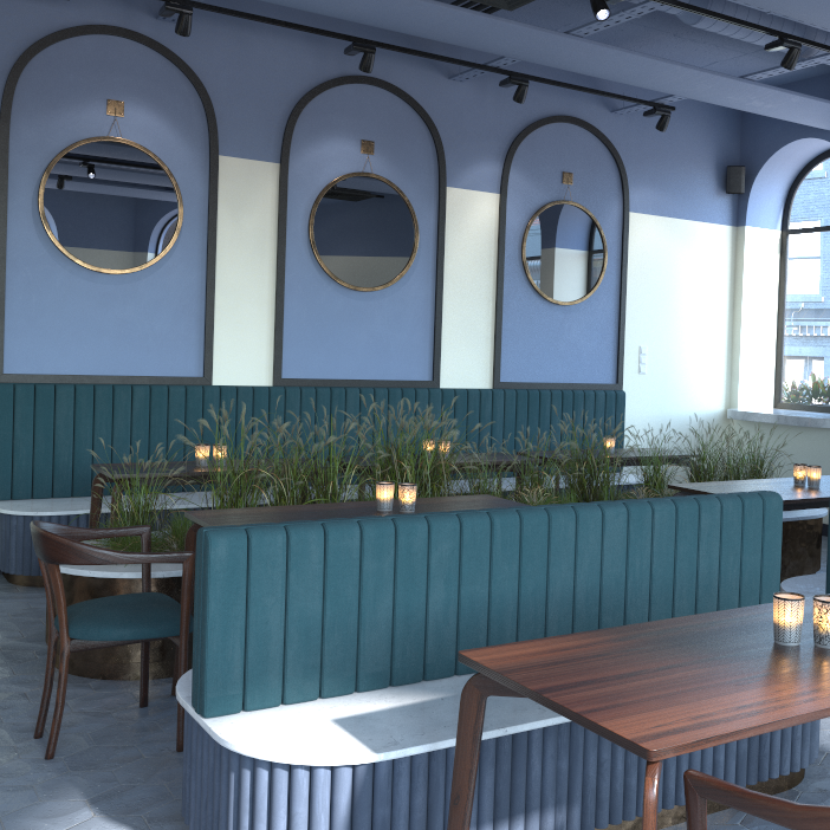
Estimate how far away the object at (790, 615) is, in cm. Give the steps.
Edges: (787, 592), (787, 646)
Actual span ≈ 13.5 cm
Span in pixels = 646 − 592 = 54 px
Focal length ≈ 1050 px
Distance = focal length × actual span ÷ span in pixels = 1050 × 13.5 ÷ 54 = 262.5 cm
